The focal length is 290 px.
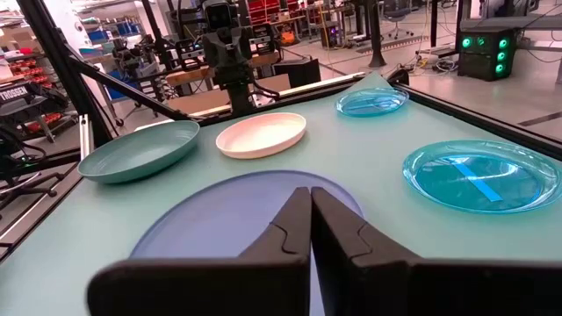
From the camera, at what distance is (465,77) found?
10.853 feet

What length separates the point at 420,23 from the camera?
4.831 meters

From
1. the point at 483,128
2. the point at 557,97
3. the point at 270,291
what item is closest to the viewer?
the point at 270,291

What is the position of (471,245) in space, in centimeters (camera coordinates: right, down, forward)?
(18.1, 8.2, 26.7)

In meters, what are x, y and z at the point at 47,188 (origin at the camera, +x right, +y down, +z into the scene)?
(-2.226, 0.278, 2.694)

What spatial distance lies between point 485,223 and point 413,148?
0.176 m

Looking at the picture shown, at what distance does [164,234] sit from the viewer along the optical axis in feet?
1.179

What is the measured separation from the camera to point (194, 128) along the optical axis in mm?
667

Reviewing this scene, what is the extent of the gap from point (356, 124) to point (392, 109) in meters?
0.087

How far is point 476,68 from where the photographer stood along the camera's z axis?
320.7 cm

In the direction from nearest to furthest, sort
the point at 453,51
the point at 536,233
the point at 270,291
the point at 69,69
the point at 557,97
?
the point at 270,291, the point at 536,233, the point at 69,69, the point at 557,97, the point at 453,51

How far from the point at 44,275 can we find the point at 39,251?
0.216 ft

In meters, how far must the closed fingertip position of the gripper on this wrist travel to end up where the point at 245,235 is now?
0.238

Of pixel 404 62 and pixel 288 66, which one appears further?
pixel 404 62

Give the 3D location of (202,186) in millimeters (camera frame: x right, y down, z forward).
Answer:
(-128, 45, 466)

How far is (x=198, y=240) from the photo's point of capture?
0.338 m

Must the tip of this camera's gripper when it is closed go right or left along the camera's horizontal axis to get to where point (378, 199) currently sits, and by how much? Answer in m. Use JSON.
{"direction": "right", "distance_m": 0.110}

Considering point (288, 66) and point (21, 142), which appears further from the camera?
point (288, 66)

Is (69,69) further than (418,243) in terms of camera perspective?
Yes

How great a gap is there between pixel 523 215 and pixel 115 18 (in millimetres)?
4808

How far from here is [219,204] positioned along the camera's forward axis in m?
0.392

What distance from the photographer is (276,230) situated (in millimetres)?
71

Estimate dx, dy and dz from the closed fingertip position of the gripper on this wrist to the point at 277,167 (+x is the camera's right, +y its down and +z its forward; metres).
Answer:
(-0.015, -0.005, 0.366)

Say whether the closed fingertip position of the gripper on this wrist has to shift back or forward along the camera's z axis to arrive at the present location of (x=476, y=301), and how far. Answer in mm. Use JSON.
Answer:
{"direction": "back", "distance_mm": 73}

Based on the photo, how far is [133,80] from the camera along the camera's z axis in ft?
7.032

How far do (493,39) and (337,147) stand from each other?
348.3 centimetres

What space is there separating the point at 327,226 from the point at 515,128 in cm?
47.1
